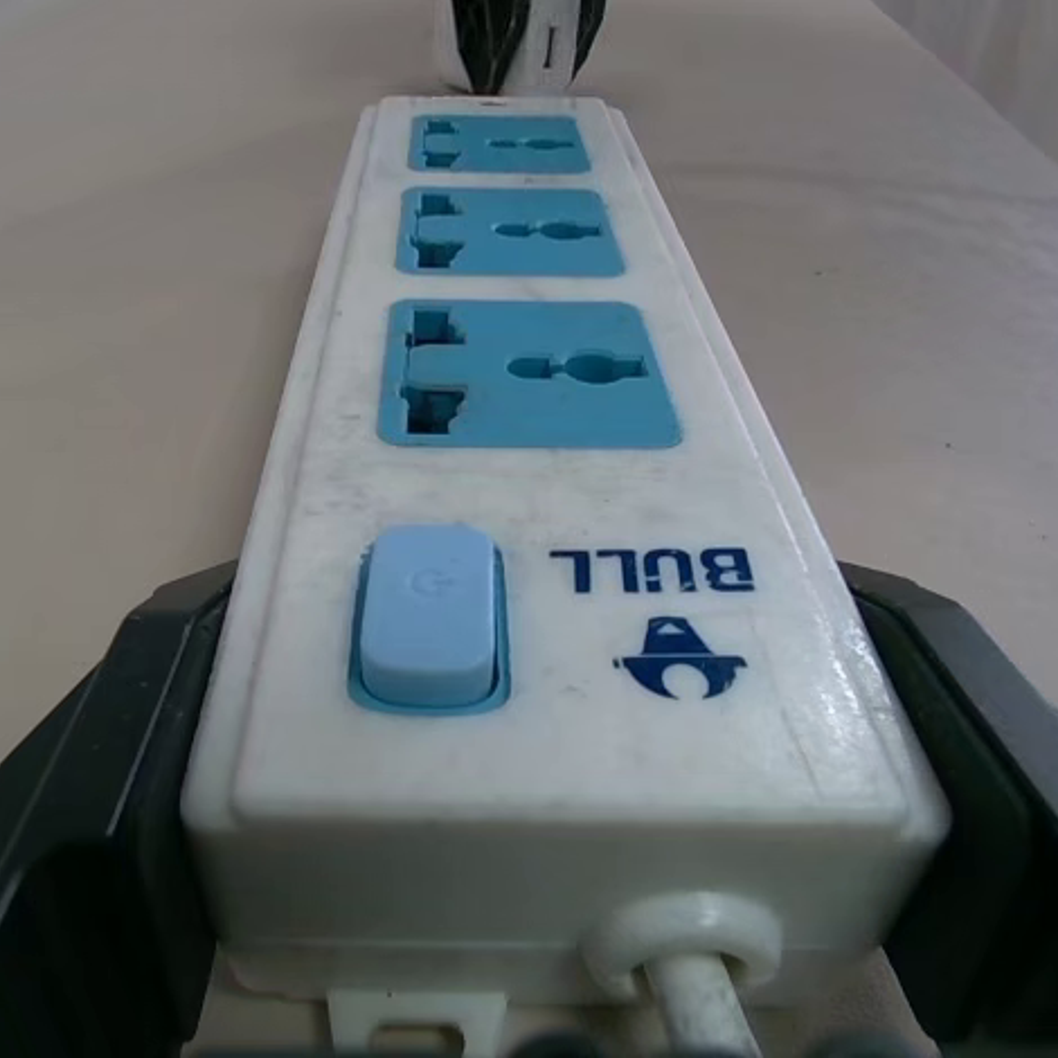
Q1. What's the minimum gripper opening that fits around the blue switch located at column 433, row 617?
A1. 0.013 m

Q2. What's the distance to the blue switch located at column 433, row 617 from the camera position?
A2. 0.071 m

